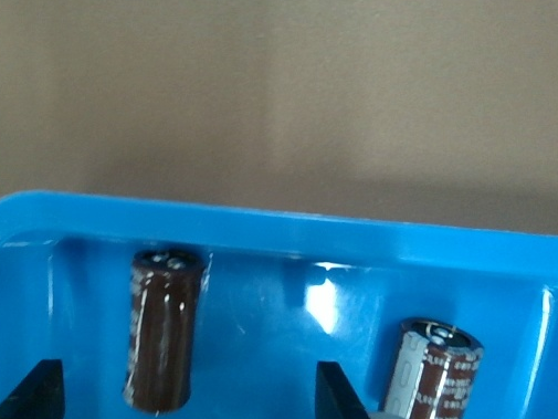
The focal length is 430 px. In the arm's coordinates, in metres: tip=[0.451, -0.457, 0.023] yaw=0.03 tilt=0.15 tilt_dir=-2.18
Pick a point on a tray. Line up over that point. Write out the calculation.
Tray: at (301, 229)
Spot straight below the gripper: (192, 375)
Offset right in the image ~ 0.040 m
Offset up in the image ~ 0.061 m
Image right, in the arm's axes = (cos(yaw), sin(yaw)) = (cos(0.03), sin(0.03)) = (1.000, 0.030)
Image up, in the arm's axes = (-sin(yaw), cos(yaw)) = (-0.030, 1.000)
Move = offset right * image right + offset up * image up = 0.040 * (1.000, 0.030) + 0.061 * (-0.030, 1.000) = (0.038, 0.062) m
New position = tip + move = (0.451, -0.457) + (0.038, 0.062) = (0.489, -0.395) m
Length of the move = sqrt(0.038**2 + 0.062**2) = 0.073 m
Lined up before moving (within 0.02 m)? 0.073 >= 0.02, so no
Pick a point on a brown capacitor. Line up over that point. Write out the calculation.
Brown capacitor: at (160, 328)
Spot straight below the gripper: (192, 375)
Offset right in the image ~ -0.010 m
Offset up in the image ~ 0.024 m
Image right, in the arm's axes = (cos(yaw), sin(yaw)) = (cos(0.03), sin(0.03)) = (1.000, 0.030)
Image up, in the arm's axes = (-sin(yaw), cos(yaw)) = (-0.030, 1.000)
Move = offset right * image right + offset up * image up = -0.010 * (1.000, 0.030) + 0.024 * (-0.030, 1.000) = (-0.011, 0.024) m
New position = tip + move = (0.451, -0.457) + (-0.011, 0.024) = (0.440, -0.433) m
Length of the move = sqrt((-0.011)**2 + 0.024**2) = 0.026 m
Lined up before moving (within 0.02 m)? 0.026 >= 0.02, so no
